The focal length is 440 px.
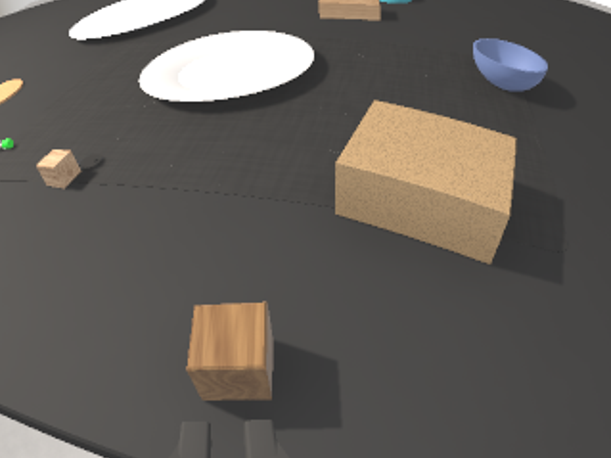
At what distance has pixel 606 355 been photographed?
220 mm

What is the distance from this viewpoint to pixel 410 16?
1.972ft

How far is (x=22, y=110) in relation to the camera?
477 millimetres

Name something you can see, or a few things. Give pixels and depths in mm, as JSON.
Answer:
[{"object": "box", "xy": [428, 179], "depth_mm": 256}, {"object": "plate", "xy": [226, 66], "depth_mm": 474}, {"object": "block", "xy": [230, 351], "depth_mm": 188}, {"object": "bowl", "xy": [512, 58], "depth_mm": 456}, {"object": "cube", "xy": [58, 167], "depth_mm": 328}]

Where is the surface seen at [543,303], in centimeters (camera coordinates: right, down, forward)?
(14.8, 3.8, 24.7)

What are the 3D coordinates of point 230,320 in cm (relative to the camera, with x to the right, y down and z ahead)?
(-3.4, 4.2, 19.9)

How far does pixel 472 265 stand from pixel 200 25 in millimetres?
530

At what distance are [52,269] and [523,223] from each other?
13.14 inches

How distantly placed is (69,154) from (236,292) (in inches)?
8.10

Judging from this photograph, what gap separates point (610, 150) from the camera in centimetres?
37.0

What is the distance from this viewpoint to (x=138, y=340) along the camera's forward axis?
0.763 ft

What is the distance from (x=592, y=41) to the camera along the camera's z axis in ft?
1.978

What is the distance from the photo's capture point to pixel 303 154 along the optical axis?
35.0 cm

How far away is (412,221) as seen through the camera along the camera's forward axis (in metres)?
0.273
